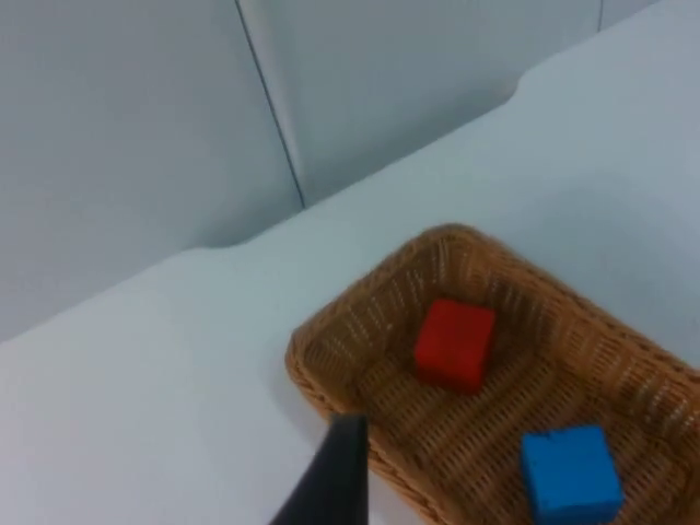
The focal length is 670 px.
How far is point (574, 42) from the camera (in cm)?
77.6
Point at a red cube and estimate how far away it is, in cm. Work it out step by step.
Pixel: (454, 345)
Edge pixels: (443, 386), (464, 302)
Size in the image = √((464 − 443)² + (386 − 302)²) = 87 px
Physical size ≈ 6.6 cm
Depth = focal length × physical size / size in the image = 670 × 6.6 / 87 = 50.8 cm
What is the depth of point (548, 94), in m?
0.731
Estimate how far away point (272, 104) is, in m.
0.612
